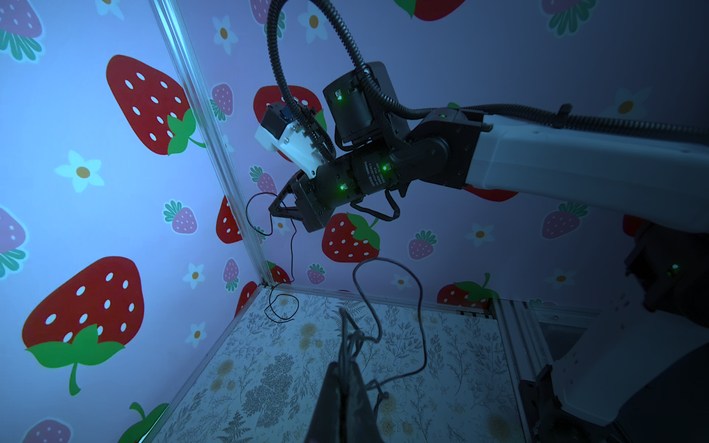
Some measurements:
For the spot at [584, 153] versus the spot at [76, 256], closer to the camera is the spot at [584, 153].
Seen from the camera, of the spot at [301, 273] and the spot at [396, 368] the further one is the spot at [301, 273].
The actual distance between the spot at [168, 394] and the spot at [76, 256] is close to 0.363 m.
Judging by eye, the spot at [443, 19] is 0.407 m from the camera.
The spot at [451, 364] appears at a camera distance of 0.555 m.
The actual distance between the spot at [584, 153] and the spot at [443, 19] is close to 0.341 m.
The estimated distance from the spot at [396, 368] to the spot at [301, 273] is 0.428 m.
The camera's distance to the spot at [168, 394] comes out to 0.590 m.
